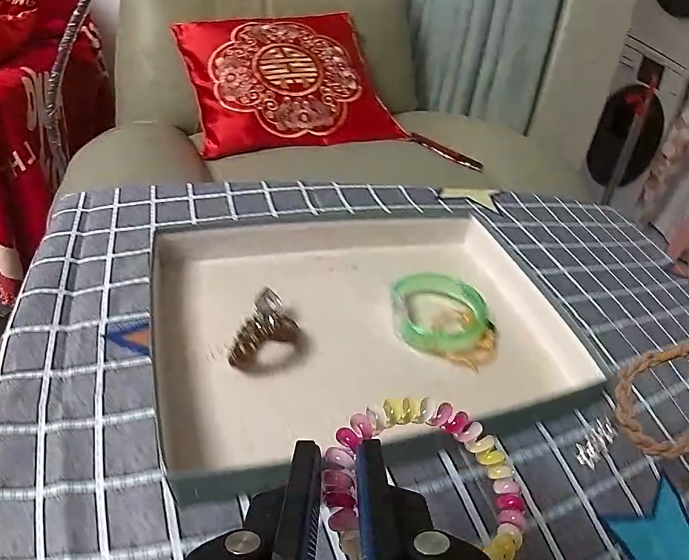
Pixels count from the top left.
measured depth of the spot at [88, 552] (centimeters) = 17.2
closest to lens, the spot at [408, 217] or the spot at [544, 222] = spot at [408, 217]
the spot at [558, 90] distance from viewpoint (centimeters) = 105.2
